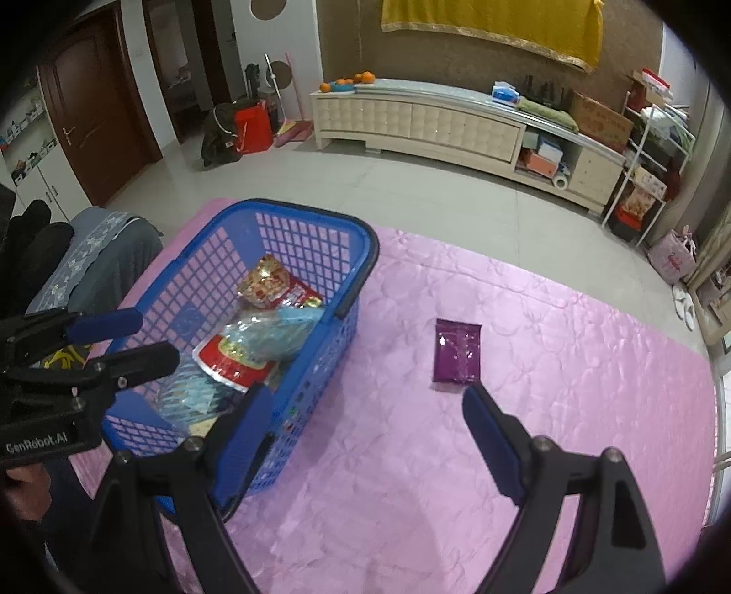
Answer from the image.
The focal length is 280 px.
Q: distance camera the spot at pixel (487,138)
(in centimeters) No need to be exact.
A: 105 cm
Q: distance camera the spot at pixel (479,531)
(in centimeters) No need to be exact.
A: 17 cm
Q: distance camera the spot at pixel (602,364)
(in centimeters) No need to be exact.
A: 25 cm
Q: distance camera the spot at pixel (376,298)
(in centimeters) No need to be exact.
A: 31 cm
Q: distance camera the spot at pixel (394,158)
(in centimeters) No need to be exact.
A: 131 cm
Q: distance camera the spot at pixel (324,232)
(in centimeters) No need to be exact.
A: 23 cm
